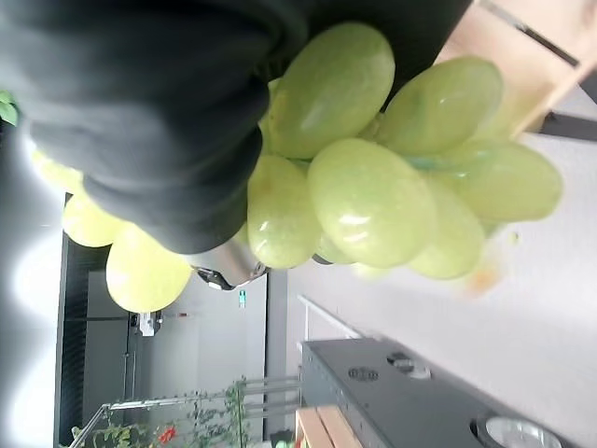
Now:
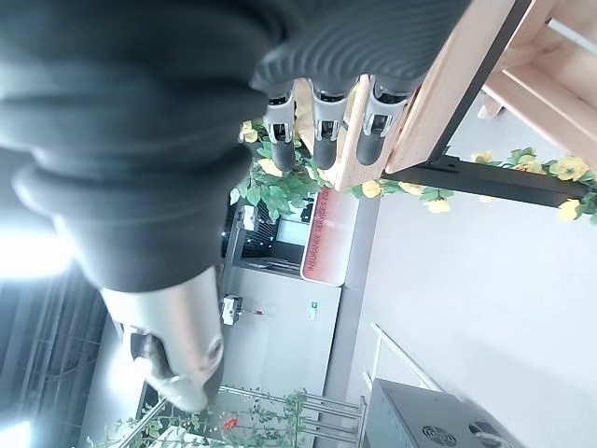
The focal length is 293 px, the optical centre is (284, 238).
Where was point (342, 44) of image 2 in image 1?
moved
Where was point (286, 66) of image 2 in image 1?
moved
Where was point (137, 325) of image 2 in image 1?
moved
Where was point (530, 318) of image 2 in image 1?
hidden
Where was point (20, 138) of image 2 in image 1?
moved
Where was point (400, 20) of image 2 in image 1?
moved
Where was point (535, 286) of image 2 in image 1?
hidden
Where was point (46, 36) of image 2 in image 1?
moved
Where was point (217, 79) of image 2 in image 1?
on the gripper
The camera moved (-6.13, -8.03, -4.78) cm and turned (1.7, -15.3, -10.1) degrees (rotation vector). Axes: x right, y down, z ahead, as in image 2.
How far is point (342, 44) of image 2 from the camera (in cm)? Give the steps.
In image 1: it moved, so can't triangulate
Estimated depth ≈ 7.6 cm
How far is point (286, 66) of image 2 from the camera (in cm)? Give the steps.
In image 1: it moved, so can't triangulate
Estimated depth ≈ 8.2 cm
